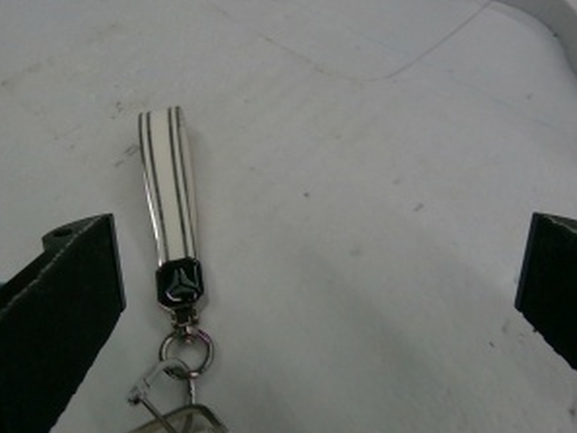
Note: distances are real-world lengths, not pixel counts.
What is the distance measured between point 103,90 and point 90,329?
17.4 cm

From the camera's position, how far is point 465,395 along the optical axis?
0.130m

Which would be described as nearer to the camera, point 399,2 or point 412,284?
point 412,284

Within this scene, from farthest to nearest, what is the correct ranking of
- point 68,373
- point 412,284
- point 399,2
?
point 399,2
point 412,284
point 68,373

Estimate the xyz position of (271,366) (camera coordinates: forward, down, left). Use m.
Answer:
(0.137, 0.048, 0.006)

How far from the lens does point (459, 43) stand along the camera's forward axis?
8.95 inches

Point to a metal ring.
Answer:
(187, 354)

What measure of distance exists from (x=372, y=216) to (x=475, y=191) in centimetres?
4.4

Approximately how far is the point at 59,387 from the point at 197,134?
143 millimetres

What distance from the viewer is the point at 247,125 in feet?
0.648

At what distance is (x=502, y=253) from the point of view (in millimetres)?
157

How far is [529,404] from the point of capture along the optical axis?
0.421ft

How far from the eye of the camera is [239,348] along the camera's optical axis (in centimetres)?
14.0

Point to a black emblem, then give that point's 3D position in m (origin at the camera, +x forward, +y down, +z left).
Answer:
[179,282], at (0.144, 0.023, 0.037)

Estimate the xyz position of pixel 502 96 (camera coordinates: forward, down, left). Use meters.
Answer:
(0.203, -0.057, -0.102)

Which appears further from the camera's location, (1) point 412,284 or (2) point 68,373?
(1) point 412,284

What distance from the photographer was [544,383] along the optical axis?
0.132 meters

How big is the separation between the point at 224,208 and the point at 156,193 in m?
0.028

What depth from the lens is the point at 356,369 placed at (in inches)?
5.32
